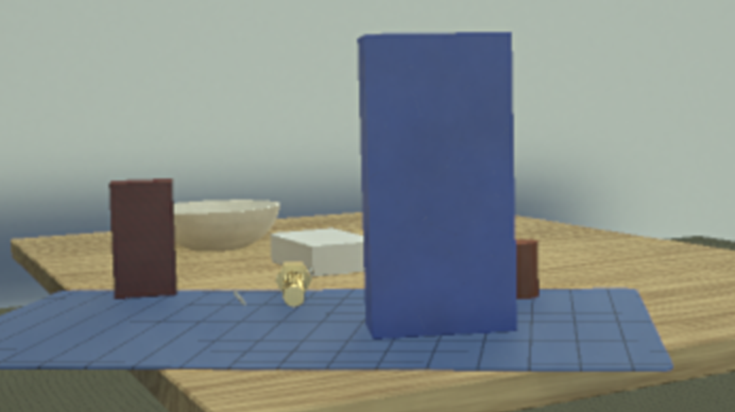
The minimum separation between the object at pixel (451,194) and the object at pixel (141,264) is 252 millimetres.
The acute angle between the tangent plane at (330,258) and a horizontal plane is 90°.
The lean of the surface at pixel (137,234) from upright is 0°.
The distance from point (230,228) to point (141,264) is 299 millimetres.
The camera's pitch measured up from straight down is 84°.
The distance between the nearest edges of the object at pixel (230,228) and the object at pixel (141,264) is 243 millimetres.
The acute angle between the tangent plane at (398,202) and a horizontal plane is 90°.
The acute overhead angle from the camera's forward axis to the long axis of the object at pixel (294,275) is 4°.
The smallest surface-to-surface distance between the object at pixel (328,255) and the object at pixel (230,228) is 84 millimetres.
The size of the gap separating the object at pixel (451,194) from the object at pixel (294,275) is 81 millimetres.
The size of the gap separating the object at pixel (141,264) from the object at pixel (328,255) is 149 millimetres.
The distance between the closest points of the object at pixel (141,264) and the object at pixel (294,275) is 98 millimetres.
